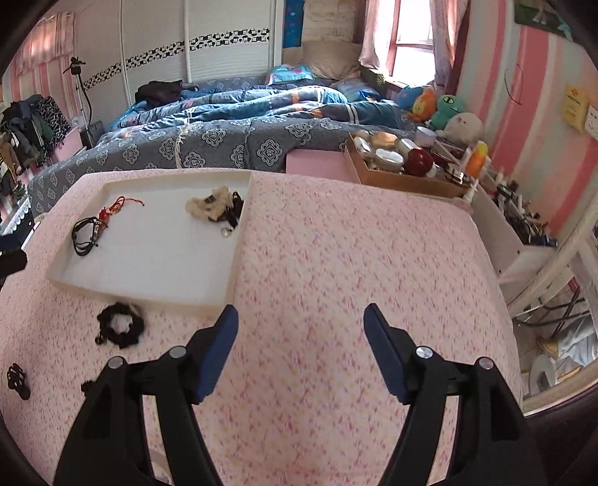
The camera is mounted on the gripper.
What's the range from the camera to the surface at (x=216, y=274)? Answer in a sentence. -> I'd estimate 26.4 cm.
the surface at (x=124, y=262) further than 16 cm from cam
Reply YES or NO. -> YES
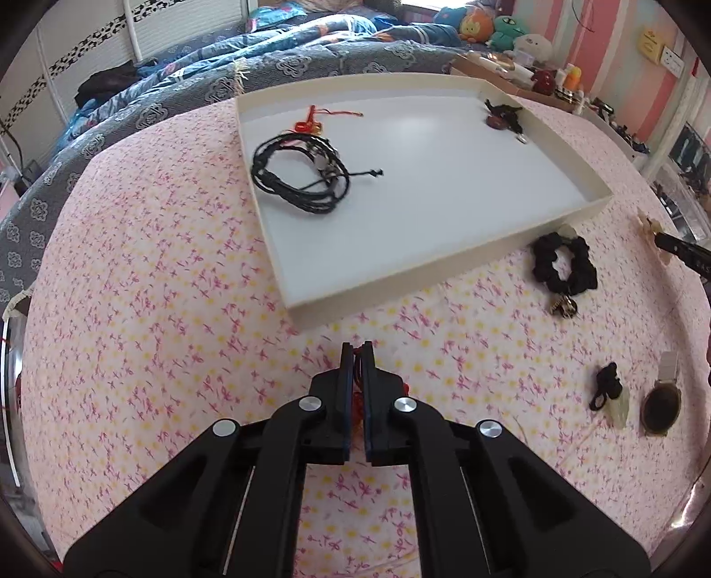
What's the range from the camera to the surface at (x=487, y=370)? Answer in a sentence. -> I'd estimate 13.2 cm.
the surface at (x=120, y=250) further than 26 cm from cam
Reply YES or NO. -> NO
